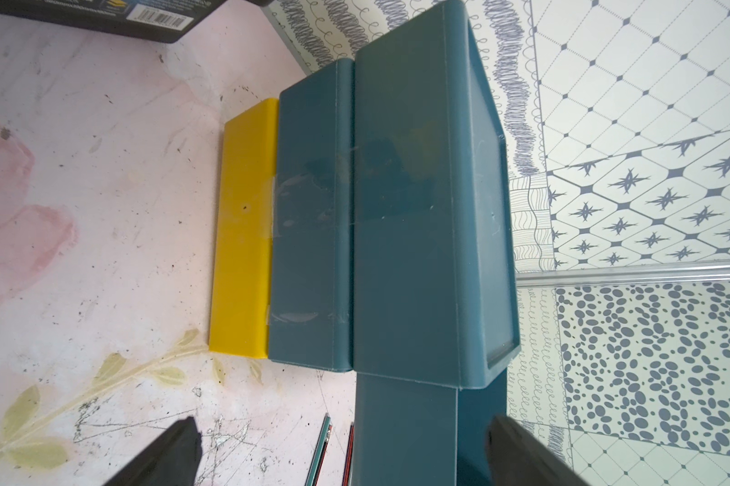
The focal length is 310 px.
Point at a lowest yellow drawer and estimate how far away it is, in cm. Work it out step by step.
Location: (241, 273)
Opposite edges: (237, 355), (249, 109)
Size in pixels = sqrt((249 - 237)**2 + (355 - 109)**2) = 246 px
Real size ~ 19.4 cm
Depth = focal length * real size / size in pixels = 310 * 19.4 / 246 = 24.4 cm
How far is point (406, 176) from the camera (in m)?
0.177
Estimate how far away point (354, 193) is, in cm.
19.8
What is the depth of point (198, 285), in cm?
27.1
